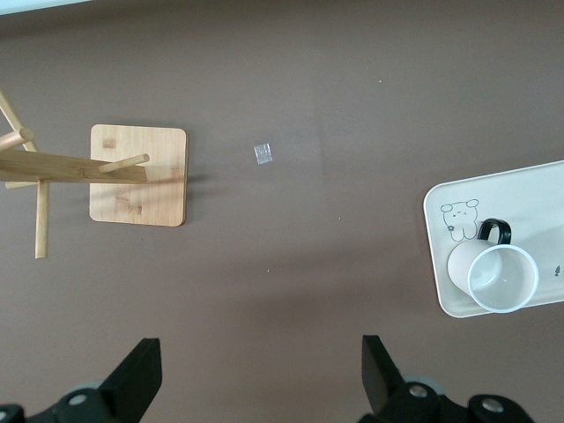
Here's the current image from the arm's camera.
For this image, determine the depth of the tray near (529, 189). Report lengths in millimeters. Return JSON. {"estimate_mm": 533}
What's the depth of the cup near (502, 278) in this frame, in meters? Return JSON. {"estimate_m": 0.538}
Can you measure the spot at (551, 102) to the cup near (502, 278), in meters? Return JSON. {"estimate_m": 0.282}
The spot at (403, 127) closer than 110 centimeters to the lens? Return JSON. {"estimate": true}
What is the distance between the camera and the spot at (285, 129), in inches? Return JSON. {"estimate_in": 21.6}
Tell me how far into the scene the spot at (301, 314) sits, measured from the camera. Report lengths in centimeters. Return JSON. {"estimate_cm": 57.0}
